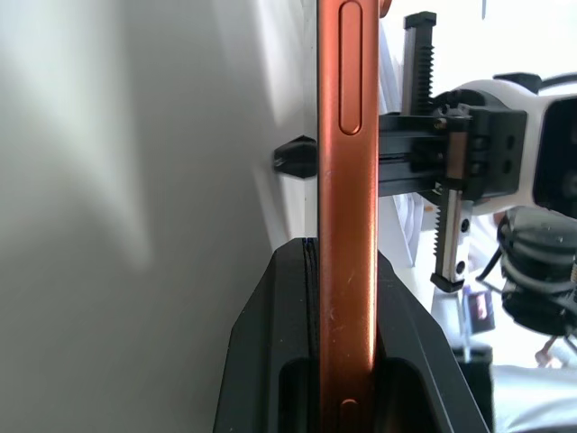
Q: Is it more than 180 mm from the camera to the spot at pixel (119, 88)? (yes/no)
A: no
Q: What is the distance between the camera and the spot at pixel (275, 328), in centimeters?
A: 6
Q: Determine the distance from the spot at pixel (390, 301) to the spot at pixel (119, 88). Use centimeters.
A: 7
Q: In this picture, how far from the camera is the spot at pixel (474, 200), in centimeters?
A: 14
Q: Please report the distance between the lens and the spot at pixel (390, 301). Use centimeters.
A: 7
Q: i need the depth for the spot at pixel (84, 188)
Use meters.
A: 0.06
